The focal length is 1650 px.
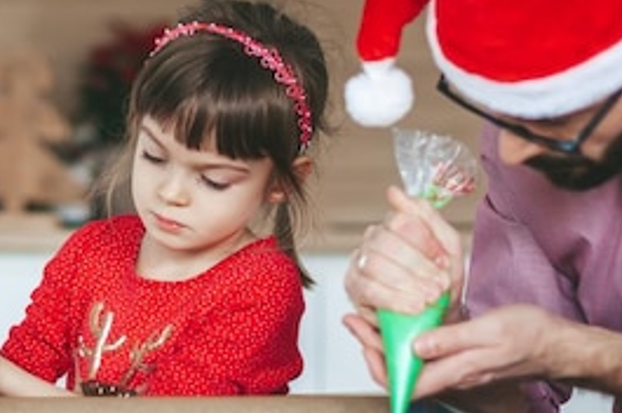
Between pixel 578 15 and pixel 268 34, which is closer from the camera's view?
pixel 578 15

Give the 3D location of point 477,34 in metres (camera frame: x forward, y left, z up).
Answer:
(1.28, -0.13, 0.13)

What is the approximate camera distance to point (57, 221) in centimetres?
324

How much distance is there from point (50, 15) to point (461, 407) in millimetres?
2379

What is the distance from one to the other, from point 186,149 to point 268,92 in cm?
12

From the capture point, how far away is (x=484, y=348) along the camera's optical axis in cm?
135

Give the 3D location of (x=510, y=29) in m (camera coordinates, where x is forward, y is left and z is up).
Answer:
(1.27, -0.15, 0.14)

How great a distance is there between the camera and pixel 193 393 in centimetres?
176

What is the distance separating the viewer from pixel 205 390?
5.76 ft

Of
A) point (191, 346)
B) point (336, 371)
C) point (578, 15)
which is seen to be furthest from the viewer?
point (336, 371)

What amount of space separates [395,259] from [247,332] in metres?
0.49

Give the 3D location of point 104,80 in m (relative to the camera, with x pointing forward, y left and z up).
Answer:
(3.45, 0.43, 0.26)

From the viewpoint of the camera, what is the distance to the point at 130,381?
180 centimetres

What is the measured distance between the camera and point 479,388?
4.89ft

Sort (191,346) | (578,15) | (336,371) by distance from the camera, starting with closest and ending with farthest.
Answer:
(578,15)
(191,346)
(336,371)

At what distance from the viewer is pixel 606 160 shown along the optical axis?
1488 mm

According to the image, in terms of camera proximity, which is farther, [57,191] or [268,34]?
[57,191]

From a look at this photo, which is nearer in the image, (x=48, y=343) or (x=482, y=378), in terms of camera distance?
(x=482, y=378)

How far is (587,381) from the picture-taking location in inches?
56.2

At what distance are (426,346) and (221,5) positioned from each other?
816mm

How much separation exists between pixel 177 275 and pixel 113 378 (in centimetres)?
15

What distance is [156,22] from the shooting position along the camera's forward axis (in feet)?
11.9

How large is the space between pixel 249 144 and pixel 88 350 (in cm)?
30
